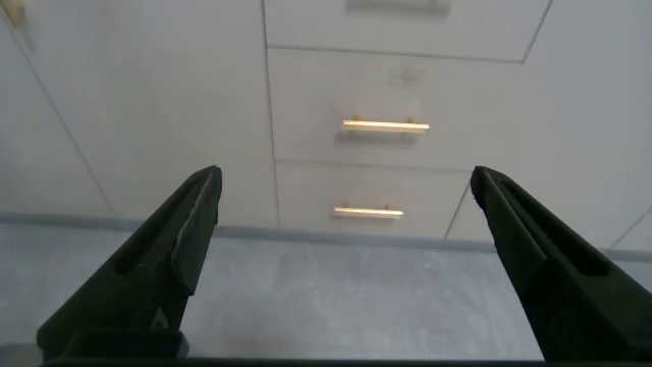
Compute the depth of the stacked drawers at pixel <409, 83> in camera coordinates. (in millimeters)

roughly 550 mm

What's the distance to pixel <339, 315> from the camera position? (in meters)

roughly 0.737 m

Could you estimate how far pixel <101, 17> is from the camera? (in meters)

roughly 0.501 m

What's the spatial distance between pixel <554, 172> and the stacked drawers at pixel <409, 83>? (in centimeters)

roughly 38.1 cm

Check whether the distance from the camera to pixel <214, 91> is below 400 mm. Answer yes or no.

no

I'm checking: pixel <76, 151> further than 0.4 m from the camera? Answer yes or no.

yes

